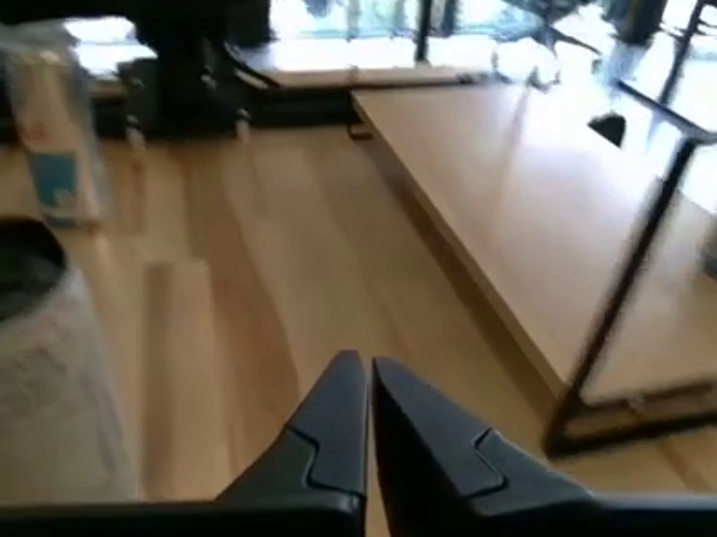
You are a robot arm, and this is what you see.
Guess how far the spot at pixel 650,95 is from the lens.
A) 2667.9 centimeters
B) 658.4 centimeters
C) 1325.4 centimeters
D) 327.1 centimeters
D)
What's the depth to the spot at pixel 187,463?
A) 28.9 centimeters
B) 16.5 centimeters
A)
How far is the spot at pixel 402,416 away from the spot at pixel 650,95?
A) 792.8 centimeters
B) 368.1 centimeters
B)
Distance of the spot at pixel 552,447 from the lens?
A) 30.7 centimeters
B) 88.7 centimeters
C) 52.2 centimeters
A)
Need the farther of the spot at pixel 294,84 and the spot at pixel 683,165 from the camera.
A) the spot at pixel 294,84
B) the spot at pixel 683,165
A)
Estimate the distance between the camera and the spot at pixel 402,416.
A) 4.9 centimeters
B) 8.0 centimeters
B)
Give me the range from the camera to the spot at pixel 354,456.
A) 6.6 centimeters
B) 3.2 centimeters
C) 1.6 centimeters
A)
